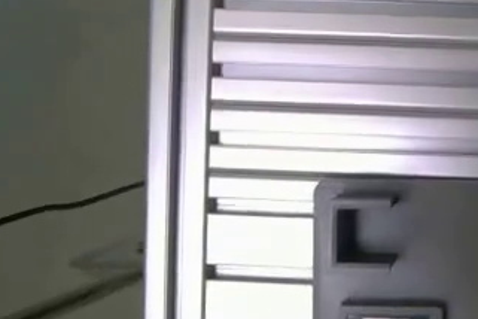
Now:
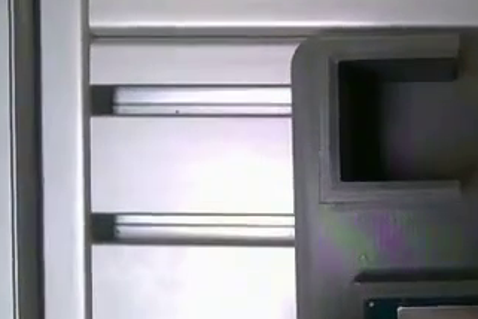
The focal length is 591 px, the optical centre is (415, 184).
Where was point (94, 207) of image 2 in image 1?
[208, 261]
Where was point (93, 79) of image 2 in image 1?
[209, 194]
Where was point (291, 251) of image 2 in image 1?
[310, 287]
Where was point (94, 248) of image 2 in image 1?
[207, 282]
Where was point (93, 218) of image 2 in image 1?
[207, 266]
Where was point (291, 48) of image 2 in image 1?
[313, 184]
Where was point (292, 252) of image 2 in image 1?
[311, 288]
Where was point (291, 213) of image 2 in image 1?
[311, 268]
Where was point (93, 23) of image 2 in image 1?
[210, 165]
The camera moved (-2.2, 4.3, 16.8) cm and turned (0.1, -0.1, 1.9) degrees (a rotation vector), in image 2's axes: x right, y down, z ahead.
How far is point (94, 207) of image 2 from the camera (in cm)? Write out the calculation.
Match in image 1: (208, 261)
Lens distortion: small
With the camera's turn undone = (208, 261) rotated by (-0.1, 0.1, -1.9) degrees = (212, 269)
Shift in x = 212 - 94 = 118 px
Pixels from centre = 212 - 415 = -203 px
Depth = (focal length * move right - pixels from centre * move ahead) / shift = (591 * (-2.2) - (-203) * 16.8) / 118 = (-1300.2 - (-3410.4)) / 118 = 2110.2 / 118 = 17.9 cm
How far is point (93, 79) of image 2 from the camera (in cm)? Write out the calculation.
Match in image 1: (209, 194)
Lens distortion: small
With the camera's turn undone = (209, 194) rotated by (-0.1, 0.1, -1.9) degrees = (211, 202)
Shift in y = 202 - 79 = 123 px
Pixels from centre = 202 - 184 = 18 px
Depth = (focal length * move down - pixels from centre * move ahead) / shift = (591 * 4.3 - 18 * 16.8) / 123 = (2541.3 - 302.4) / 123 = 2238.9 / 123 = 18.2 cm
